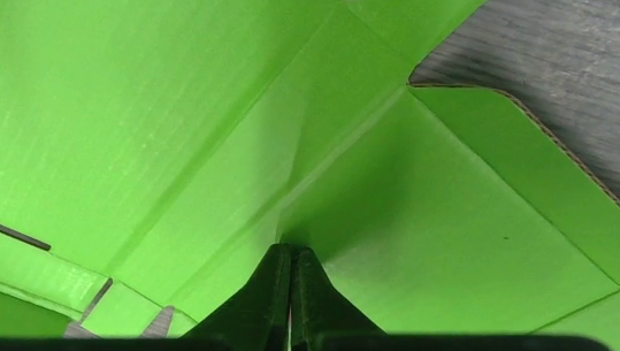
<question>How much distance separates the camera from point <597, 127>? Use cm.</question>
<answer>11.1</answer>
<question>quick q: point <314, 268> under 30 centimeters from the cam? (Y/N)</question>
<answer>Y</answer>
<question>I need to know: is point <549, 81> nearer the camera than point <286, 199> is? (Y/N)</question>
<answer>Y</answer>
<question>How far away from the viewer does point <243, 314> sit? Use cm.</question>
<answer>9.0</answer>
<question>Give me the depth of point <540, 25>. Use cm.</question>
<answer>10.3</answer>
<question>How far away does point <239, 71> sit from the point where this was shot? Use cm.</question>
<answer>11.5</answer>
